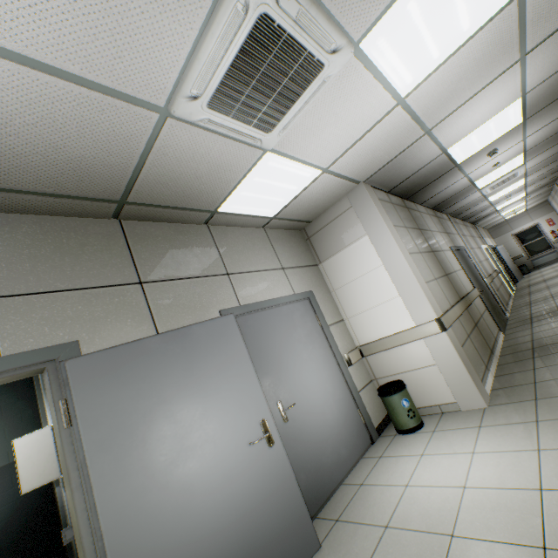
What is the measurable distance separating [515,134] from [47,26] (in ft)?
20.6

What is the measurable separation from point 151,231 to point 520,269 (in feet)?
67.3

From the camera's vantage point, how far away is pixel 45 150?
1.80 metres

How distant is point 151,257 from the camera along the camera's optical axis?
2.75 meters

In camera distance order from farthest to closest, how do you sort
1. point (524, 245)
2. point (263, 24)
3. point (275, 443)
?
point (524, 245) > point (275, 443) > point (263, 24)

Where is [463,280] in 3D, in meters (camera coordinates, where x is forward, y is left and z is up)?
(5.86, -3.87, -0.03)

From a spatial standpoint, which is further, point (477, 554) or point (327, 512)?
point (327, 512)

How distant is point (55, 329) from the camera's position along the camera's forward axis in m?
2.00

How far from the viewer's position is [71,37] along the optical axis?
1.34 metres

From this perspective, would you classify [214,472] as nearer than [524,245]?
Yes

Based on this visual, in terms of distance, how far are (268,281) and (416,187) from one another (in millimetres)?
3498

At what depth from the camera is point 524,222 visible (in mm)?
16375

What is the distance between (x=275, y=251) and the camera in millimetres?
4125

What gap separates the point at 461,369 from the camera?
3.47m

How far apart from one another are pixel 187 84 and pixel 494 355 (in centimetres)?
573

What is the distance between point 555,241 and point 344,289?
18.3 m

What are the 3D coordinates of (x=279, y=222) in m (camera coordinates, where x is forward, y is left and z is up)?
(4.23, -0.01, 0.85)

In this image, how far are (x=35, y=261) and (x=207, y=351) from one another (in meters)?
1.46

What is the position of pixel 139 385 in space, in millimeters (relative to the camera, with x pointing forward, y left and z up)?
(2037, 1015, -780)

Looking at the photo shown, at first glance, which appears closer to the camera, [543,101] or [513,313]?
[543,101]

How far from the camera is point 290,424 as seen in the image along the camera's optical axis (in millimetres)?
2930

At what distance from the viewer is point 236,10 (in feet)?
4.81

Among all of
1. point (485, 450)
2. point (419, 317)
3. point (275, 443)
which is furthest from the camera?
point (419, 317)
